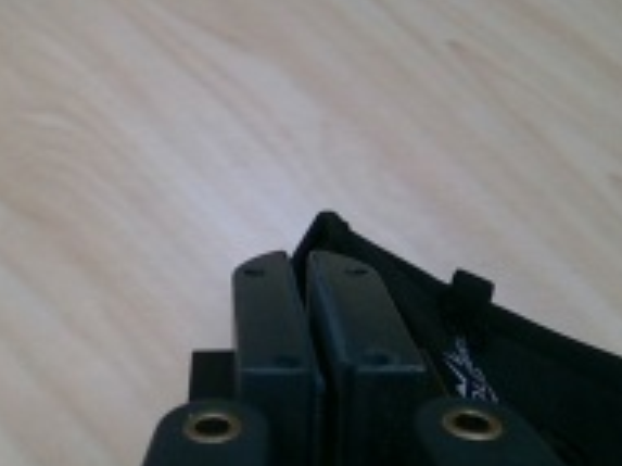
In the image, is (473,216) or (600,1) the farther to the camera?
(600,1)

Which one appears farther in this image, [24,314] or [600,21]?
[600,21]

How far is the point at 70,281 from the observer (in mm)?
202

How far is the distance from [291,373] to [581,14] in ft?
0.822

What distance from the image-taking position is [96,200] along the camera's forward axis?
0.719 ft

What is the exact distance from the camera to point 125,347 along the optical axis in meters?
0.192

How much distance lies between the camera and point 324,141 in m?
0.239

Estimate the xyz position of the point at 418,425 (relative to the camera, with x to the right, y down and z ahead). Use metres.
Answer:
(0.010, 0.019, 0.071)

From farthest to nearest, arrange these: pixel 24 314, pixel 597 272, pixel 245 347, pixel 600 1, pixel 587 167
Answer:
pixel 600 1, pixel 587 167, pixel 597 272, pixel 24 314, pixel 245 347

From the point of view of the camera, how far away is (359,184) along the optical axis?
0.230 metres

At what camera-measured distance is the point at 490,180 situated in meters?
0.233

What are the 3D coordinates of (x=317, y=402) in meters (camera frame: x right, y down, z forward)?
(0.001, 0.019, 0.079)

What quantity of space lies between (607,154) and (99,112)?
17.0cm

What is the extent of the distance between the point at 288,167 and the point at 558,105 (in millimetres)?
97

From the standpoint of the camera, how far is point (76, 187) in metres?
0.222

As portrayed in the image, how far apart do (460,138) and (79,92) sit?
13.2 cm

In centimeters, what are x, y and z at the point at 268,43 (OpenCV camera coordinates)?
(-1.6, -7.0, 26.5)

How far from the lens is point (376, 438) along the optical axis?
0.254 ft

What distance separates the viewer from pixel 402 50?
10.48 inches

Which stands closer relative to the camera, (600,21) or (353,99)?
(353,99)

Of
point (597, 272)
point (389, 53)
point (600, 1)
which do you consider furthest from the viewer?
point (600, 1)

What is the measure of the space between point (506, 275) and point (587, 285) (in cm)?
2.3

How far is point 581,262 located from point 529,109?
0.062m
